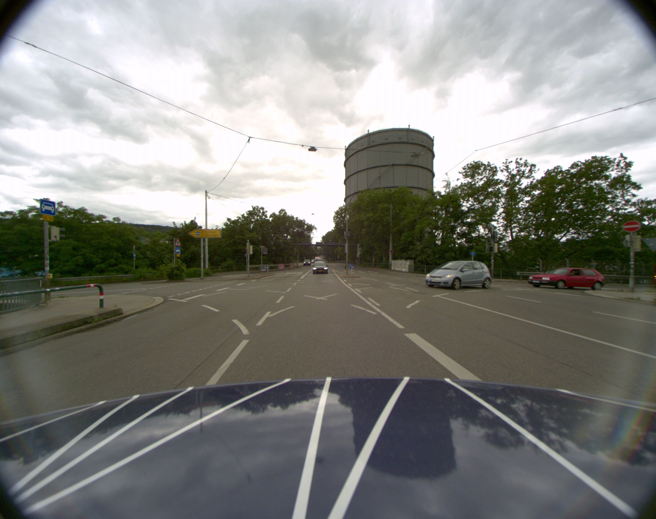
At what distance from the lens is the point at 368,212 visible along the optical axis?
4113cm

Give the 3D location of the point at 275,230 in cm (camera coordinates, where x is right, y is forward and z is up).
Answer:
(-1171, 5000, 672)

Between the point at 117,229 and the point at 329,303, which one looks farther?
the point at 117,229

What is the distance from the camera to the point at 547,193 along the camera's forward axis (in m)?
26.8

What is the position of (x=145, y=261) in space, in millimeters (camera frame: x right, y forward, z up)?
(-21112, 26481, 58)

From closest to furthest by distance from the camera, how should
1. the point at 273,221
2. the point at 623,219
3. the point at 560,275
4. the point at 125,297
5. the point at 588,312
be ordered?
the point at 588,312 < the point at 125,297 < the point at 560,275 < the point at 623,219 < the point at 273,221

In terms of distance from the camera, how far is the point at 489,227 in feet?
95.3

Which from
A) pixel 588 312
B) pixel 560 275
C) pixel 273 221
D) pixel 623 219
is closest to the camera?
pixel 588 312

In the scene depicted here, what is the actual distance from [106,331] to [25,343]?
1.60 meters

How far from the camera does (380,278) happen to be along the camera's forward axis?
20.0 metres

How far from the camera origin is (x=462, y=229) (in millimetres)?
34438

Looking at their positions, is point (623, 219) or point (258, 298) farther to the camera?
point (623, 219)

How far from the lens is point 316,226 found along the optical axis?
200 ft

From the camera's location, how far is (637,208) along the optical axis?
26.3 m

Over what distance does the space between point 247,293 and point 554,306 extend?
13031 millimetres

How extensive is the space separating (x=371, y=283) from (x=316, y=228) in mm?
46930

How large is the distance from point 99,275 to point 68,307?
19.9 meters

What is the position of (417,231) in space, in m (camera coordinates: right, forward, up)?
(10.45, 27.12, 3.61)

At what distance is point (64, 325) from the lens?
5367mm

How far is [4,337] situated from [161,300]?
19.1 ft

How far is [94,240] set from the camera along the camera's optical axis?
86.7 feet

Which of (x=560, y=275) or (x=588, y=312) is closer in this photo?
(x=588, y=312)

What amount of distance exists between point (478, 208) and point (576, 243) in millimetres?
10279
